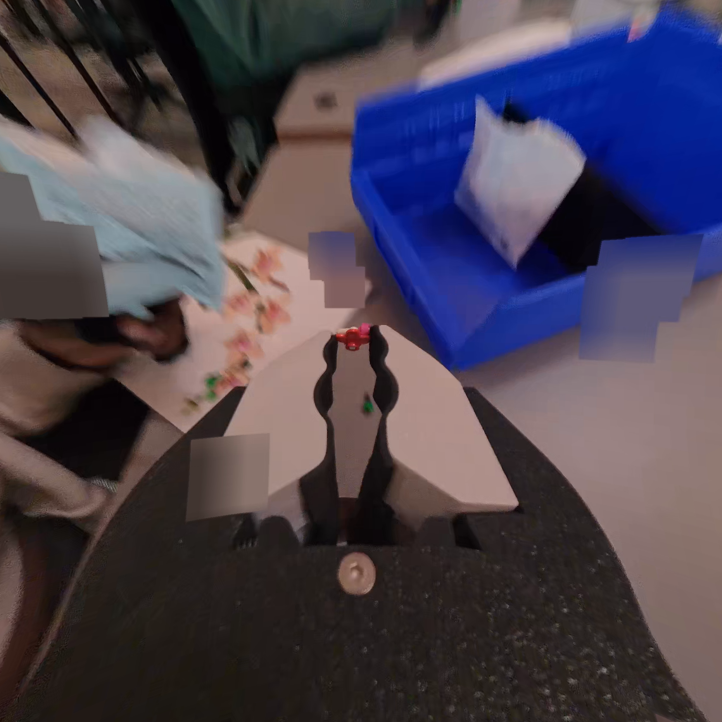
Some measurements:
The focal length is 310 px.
camera proximity the spot at (32, 512) vs the spot at (391, 418) = spot at (391, 418)
the spot at (257, 48) vs the spot at (403, 408) closest = spot at (403, 408)
camera-to-spot at (152, 456) distance (cm) = 23.9
Euclidean the spot at (32, 512)–the spot at (391, 418) (cm) = 38.7
